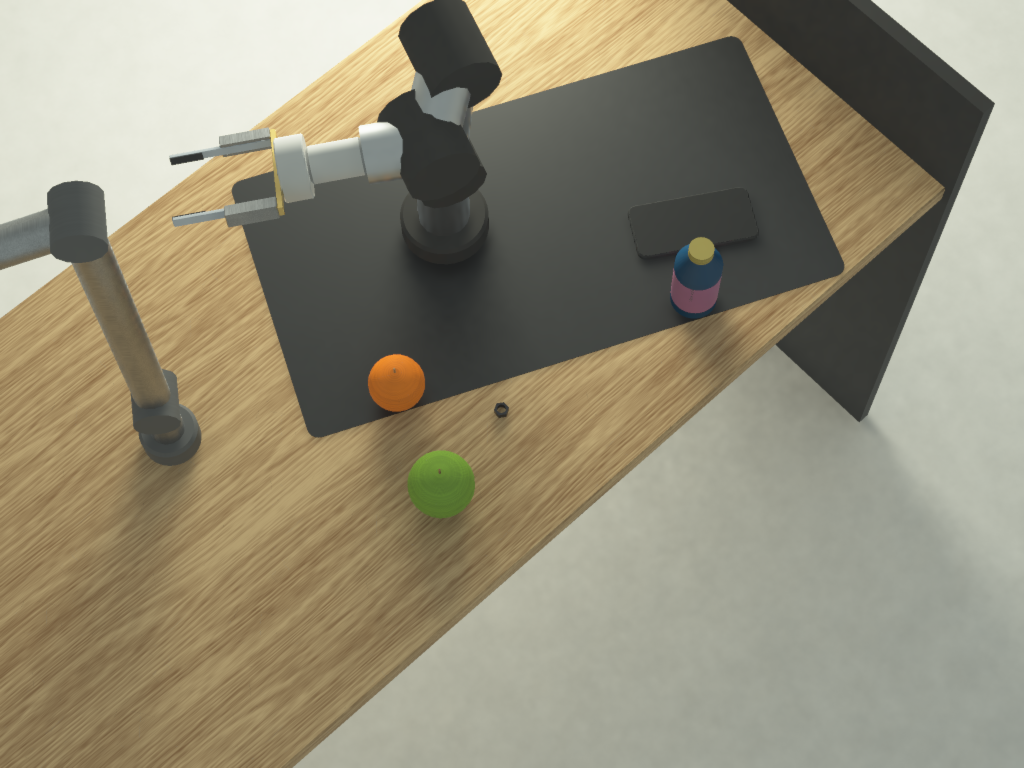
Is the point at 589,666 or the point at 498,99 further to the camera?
the point at 589,666

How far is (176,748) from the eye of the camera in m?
2.11

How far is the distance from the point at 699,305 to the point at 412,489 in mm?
419

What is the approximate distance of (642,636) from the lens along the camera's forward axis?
2.93m

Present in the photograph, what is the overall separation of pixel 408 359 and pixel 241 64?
4.250ft

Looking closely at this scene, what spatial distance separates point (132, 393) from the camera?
210.2 centimetres

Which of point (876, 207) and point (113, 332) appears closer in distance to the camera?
point (113, 332)

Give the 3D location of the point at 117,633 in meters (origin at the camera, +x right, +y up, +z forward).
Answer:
(-0.452, -0.286, 2.167)

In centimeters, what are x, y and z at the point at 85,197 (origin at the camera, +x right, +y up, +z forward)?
(-39.6, 17.3, 175.7)

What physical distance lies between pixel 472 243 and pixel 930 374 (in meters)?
1.08

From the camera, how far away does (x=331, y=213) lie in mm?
2385

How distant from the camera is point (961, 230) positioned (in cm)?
321.2

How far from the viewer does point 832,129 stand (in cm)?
242.7

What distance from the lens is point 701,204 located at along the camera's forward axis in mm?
2374

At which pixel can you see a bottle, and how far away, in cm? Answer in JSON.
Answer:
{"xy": [696, 279], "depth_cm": 223.3}

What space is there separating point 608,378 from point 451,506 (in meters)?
0.27

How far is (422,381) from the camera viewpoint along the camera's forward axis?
7.356 feet

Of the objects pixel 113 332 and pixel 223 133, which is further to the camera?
pixel 223 133
